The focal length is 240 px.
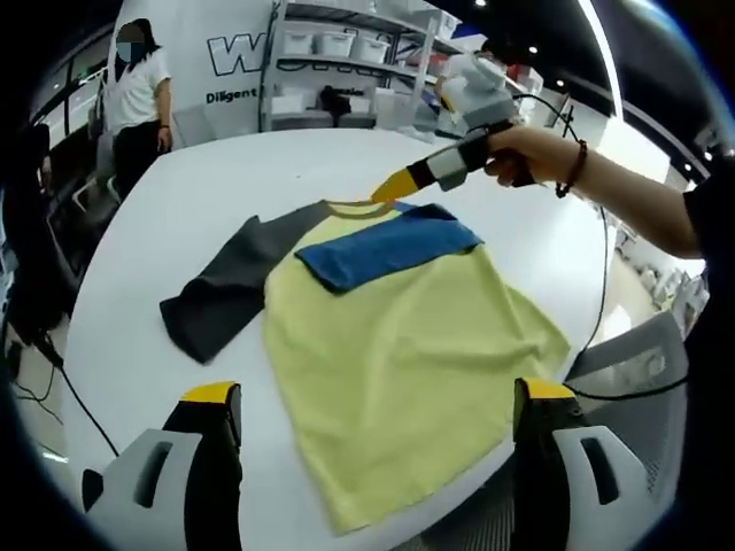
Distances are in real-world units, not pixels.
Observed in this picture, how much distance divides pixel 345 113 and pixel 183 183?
1903mm

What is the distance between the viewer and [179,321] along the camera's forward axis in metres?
0.191

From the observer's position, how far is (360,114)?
1.942 m

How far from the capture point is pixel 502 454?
0.518 feet

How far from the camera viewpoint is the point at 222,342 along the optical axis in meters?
0.199

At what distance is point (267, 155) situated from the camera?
0.606 meters

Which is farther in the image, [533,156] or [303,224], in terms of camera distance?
[303,224]

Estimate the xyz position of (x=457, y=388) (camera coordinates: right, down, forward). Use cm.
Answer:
(8.1, 10.9, 20.8)

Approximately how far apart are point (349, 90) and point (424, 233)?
2826 millimetres

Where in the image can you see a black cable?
(605, 269)

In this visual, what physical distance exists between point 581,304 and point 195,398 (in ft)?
1.777

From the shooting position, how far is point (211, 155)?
1.967ft

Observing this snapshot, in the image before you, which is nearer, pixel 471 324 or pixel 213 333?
pixel 213 333

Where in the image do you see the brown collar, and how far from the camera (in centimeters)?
(354,208), 41.9 centimeters

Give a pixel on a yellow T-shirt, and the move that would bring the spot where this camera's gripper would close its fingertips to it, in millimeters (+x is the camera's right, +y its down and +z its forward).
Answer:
(402, 356), offset (31, 28, 102)

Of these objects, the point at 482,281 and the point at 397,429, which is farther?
the point at 482,281

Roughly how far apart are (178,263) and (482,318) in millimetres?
416

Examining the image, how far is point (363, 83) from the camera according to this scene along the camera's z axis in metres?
2.253

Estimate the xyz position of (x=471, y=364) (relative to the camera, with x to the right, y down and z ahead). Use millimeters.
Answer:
(103, 93, 230)

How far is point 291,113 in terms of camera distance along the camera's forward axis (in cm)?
162.1

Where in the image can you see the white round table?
(172,172)
